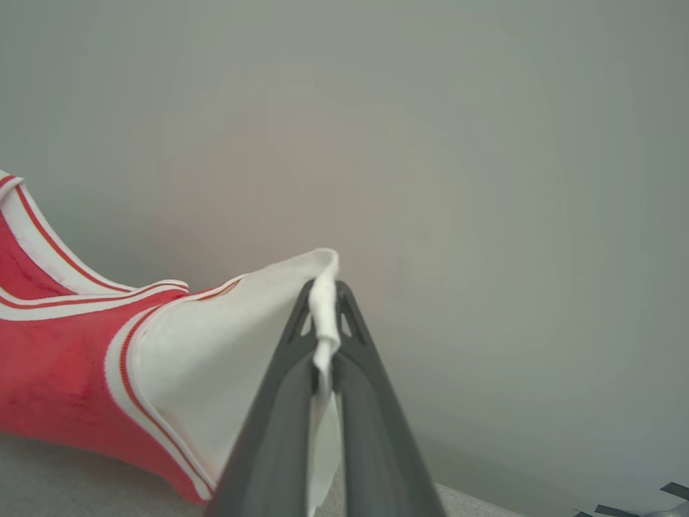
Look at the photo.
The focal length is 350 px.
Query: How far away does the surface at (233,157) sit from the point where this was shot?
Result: 35.0 cm.
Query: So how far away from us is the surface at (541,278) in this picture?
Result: 33.6 cm.
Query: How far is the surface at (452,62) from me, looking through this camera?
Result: 26.7 cm.
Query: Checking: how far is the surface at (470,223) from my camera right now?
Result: 32.6 cm.
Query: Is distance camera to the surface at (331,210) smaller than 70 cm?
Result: Yes.
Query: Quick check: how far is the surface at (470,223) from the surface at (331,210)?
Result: 12.9 cm.
